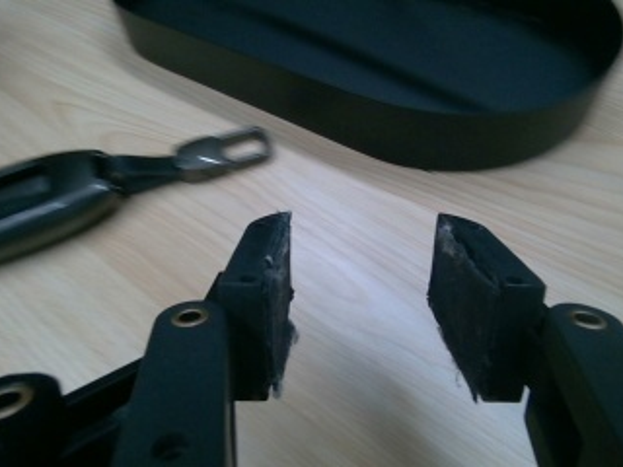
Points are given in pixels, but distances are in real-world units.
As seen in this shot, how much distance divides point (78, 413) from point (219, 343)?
22 mm

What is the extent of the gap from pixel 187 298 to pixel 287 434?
0.058m

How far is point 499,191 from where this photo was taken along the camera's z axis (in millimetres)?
167

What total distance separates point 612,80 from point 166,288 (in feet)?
0.758

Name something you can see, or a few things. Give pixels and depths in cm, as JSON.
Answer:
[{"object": "key fob", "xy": [8, 220], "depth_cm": 16.0}]

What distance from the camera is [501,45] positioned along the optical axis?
22.6 cm

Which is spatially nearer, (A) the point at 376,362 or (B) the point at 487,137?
(A) the point at 376,362

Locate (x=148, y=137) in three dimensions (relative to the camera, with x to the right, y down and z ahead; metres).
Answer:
(-0.078, -0.047, 0.207)

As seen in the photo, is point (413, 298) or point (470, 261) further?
point (413, 298)

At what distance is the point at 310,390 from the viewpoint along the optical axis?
12.7 centimetres

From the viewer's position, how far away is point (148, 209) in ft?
0.584

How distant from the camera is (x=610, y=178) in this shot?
0.167 m

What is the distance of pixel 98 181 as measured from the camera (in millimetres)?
169

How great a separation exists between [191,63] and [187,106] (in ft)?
0.076

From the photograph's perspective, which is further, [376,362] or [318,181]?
[318,181]

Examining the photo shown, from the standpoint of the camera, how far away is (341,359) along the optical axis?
0.432 feet

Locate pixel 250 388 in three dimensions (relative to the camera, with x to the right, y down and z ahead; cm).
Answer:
(-1.1, 2.8, 7.6)

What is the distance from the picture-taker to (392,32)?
24.3 cm
